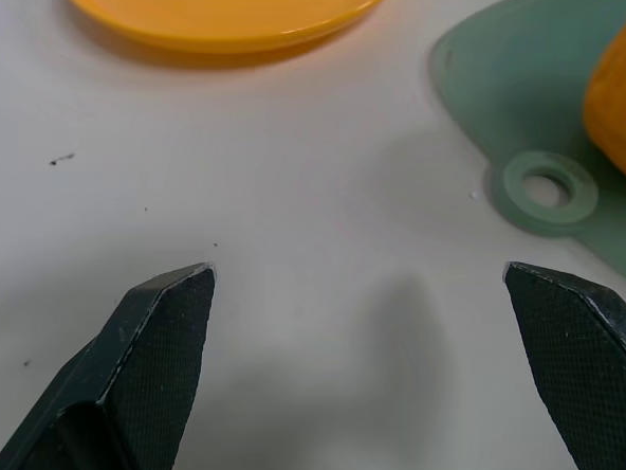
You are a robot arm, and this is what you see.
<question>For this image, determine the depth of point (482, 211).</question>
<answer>~15.6 centimetres</answer>
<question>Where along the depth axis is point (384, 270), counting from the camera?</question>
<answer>~14.2 centimetres</answer>
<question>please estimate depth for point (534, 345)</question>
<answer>~8.7 centimetres</answer>
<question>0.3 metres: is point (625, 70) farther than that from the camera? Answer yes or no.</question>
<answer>no</answer>
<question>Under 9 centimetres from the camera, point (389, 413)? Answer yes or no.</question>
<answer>no</answer>
